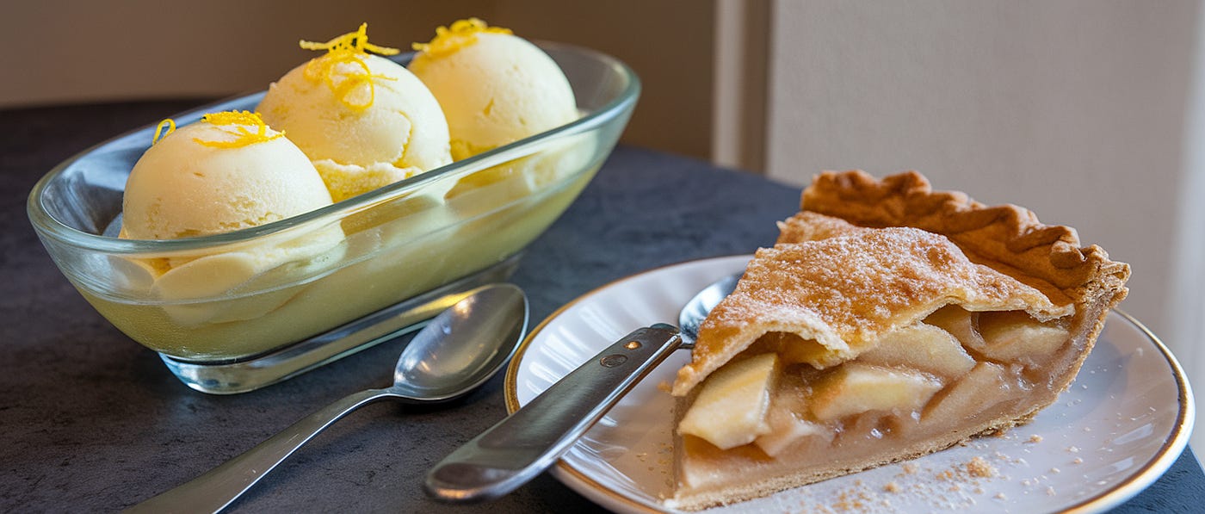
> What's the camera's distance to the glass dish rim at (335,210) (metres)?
0.420 m.
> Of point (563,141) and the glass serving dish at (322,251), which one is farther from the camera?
Point (563,141).
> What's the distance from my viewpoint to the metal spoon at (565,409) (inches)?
14.8 in.
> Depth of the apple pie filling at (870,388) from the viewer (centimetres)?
40.0 cm.
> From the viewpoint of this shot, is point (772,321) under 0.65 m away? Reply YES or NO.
YES.
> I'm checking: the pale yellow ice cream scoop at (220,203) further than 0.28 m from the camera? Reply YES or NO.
YES.
